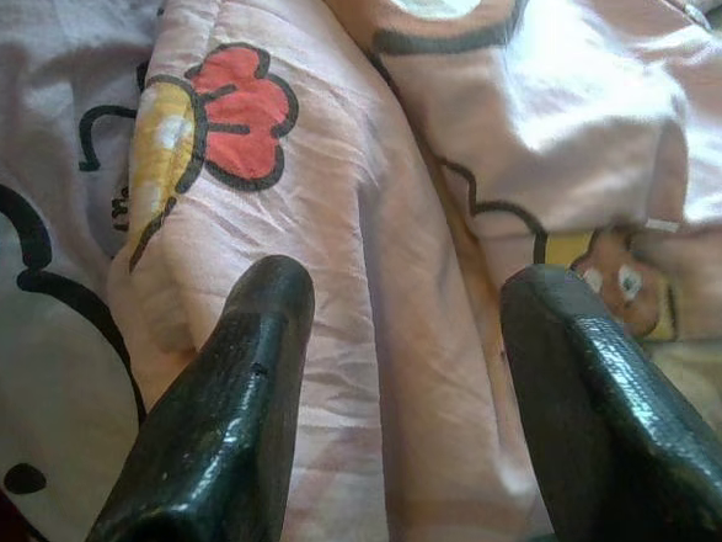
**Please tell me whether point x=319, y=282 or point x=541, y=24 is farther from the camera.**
point x=541, y=24

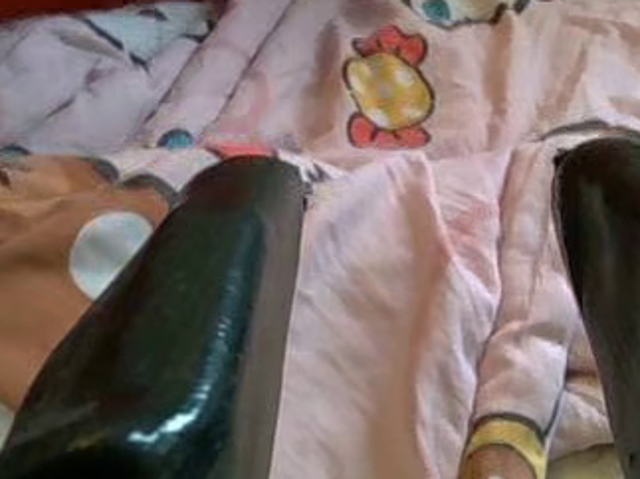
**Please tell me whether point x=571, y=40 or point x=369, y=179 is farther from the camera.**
point x=571, y=40

